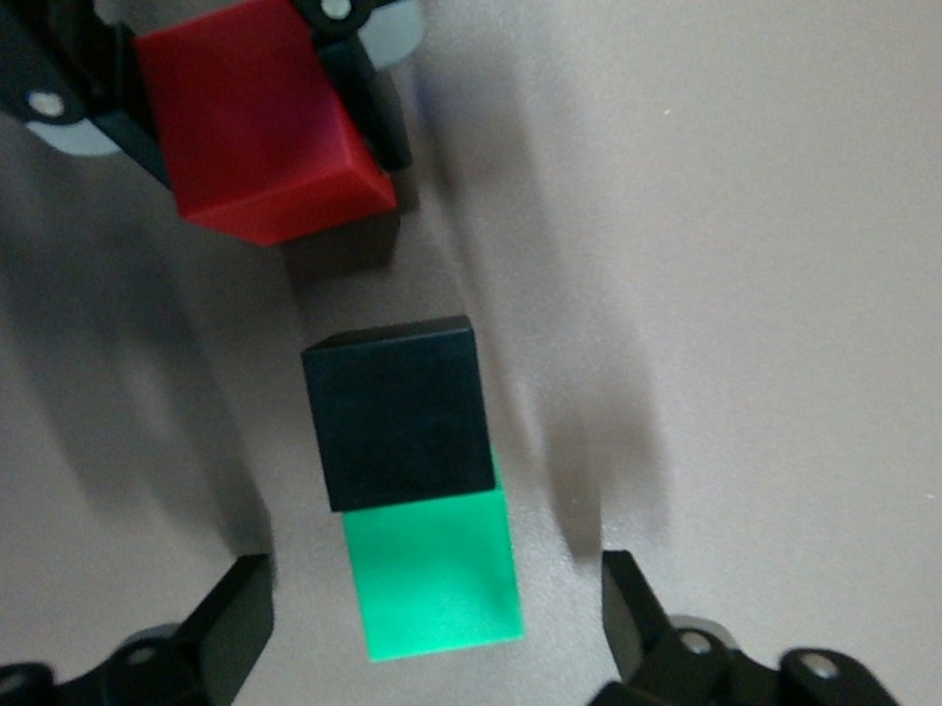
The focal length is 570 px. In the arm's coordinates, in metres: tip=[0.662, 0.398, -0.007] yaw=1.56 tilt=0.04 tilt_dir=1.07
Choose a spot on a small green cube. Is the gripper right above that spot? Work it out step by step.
Small green cube: pixel (437, 581)
Going straight down, the gripper lands at: (437, 562)
Gap right in the image ≈ 0.002 m
Gap up in the image ≈ 0.019 m (as if seen from straight overhead; perspective puts the point's pixel below the landing spot)
Image right, in the arm's axes = (cos(yaw), sin(yaw)) = (cos(1.56), sin(1.56)) = (0.011, 1.000)
Image up, in the arm's axes = (-sin(yaw), cos(yaw)) = (-1.000, 0.011)
Move = gap right × image right + gap up × image up = 0.002 × (0.011, 1.000) + 0.019 × (-1.000, 0.011) = (-0.019, 0.002) m
New position = tip + move = (0.662, 0.398) + (-0.019, 0.002) = (0.643, 0.400) m
Distance to move = √((-0.019)² + 0.002²) = 0.019 m
Lined up (within 0.02 m)? 0.019 < 0.02, so yes
